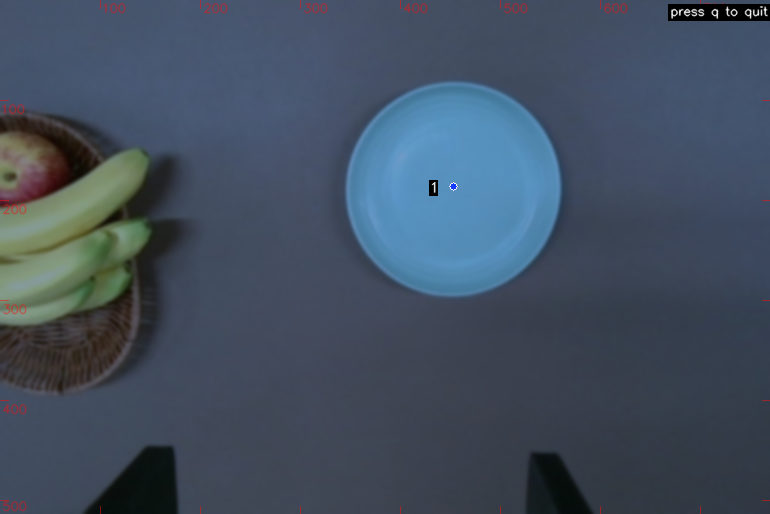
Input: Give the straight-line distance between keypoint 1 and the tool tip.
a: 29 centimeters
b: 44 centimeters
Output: b: 44 centimeters
